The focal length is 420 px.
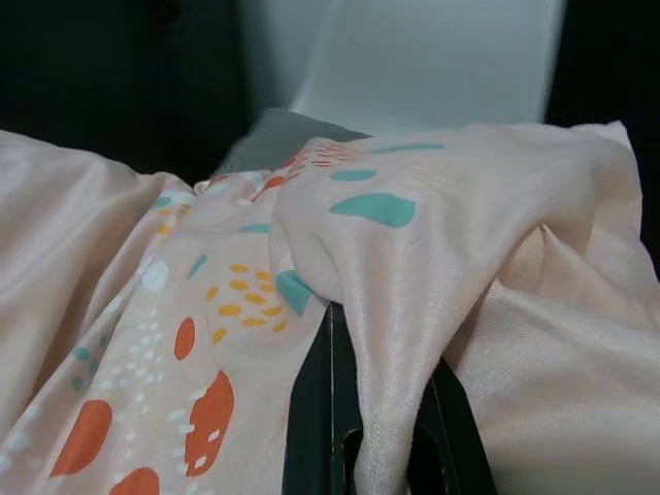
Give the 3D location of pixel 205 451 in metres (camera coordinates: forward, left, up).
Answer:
(0.118, 0.035, -0.059)

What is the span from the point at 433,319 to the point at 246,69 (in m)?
0.92

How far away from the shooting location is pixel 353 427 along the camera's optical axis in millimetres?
67

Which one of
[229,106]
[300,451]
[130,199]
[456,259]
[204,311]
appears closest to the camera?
[300,451]

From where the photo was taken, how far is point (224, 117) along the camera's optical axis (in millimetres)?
918

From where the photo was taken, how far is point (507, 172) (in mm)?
124

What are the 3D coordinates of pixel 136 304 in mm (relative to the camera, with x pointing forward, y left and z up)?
(171, 79, -25)

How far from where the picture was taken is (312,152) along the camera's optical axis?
193mm

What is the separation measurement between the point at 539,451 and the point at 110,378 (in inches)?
5.44

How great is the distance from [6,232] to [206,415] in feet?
0.50

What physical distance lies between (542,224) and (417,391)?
0.07 m

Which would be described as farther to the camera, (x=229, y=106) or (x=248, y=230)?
(x=229, y=106)

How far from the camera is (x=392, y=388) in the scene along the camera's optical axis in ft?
0.23

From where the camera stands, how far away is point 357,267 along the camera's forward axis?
88 mm

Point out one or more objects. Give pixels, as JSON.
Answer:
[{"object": "grey cushion", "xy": [274, 133]}]

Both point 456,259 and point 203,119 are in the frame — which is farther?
point 203,119

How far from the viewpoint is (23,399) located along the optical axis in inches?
6.14

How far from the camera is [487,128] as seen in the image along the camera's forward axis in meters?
0.17
